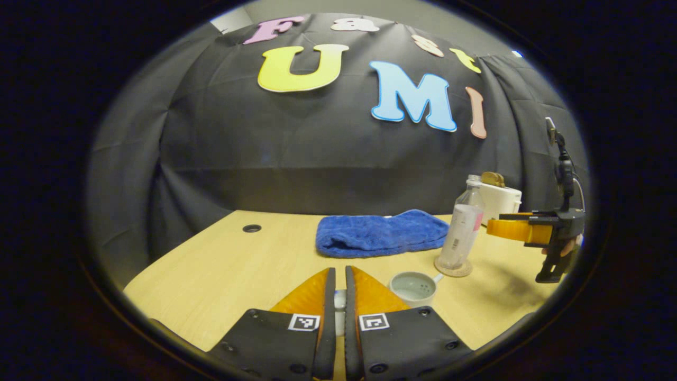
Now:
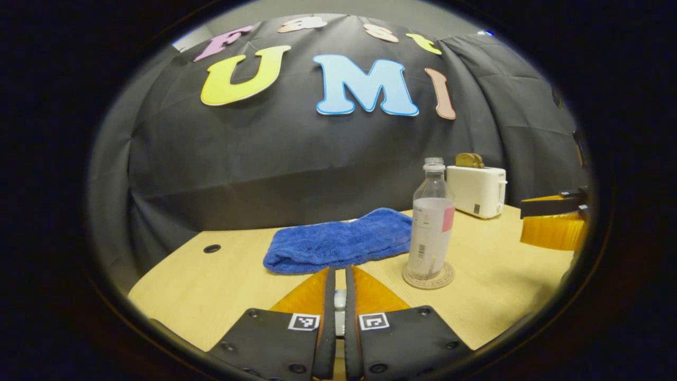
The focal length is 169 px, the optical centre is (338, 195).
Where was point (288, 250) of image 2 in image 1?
[342, 235]
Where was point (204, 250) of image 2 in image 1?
[243, 228]
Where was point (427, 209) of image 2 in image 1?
[465, 212]
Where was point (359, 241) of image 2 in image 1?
[400, 234]
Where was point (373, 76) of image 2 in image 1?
[421, 90]
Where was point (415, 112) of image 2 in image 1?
[454, 128]
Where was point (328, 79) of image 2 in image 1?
[383, 86]
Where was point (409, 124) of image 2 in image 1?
[447, 138]
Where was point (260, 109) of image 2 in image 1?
[318, 103]
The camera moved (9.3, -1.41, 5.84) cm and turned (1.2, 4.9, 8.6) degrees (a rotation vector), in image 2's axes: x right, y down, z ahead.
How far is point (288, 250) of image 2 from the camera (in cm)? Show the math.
In image 1: (342, 235)
Lens distortion: too large to triangulate
Depth ≈ 31.1 cm
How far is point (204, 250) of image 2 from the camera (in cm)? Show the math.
In image 1: (243, 228)
Lens distortion: too large to triangulate
Depth ≈ 37.0 cm
